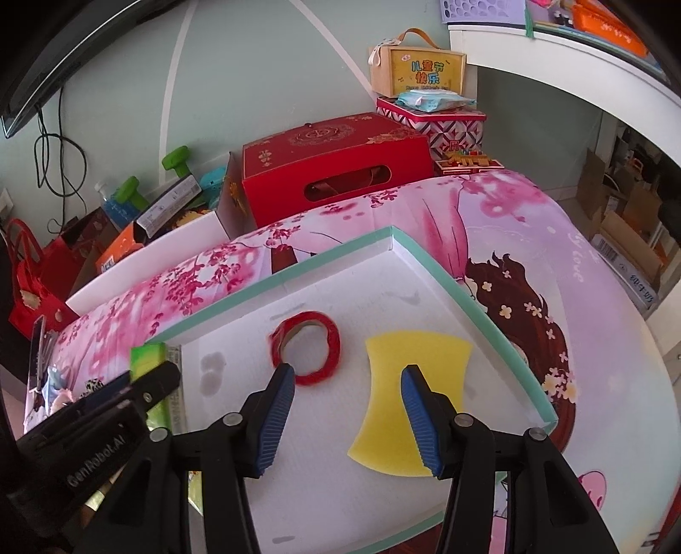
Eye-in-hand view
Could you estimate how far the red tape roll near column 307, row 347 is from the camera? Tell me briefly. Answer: Depth: 22.1 centimeters.
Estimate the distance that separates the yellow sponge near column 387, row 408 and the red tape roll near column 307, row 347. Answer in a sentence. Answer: It's about 8.9 centimeters.
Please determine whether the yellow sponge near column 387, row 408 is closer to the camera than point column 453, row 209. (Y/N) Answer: Y
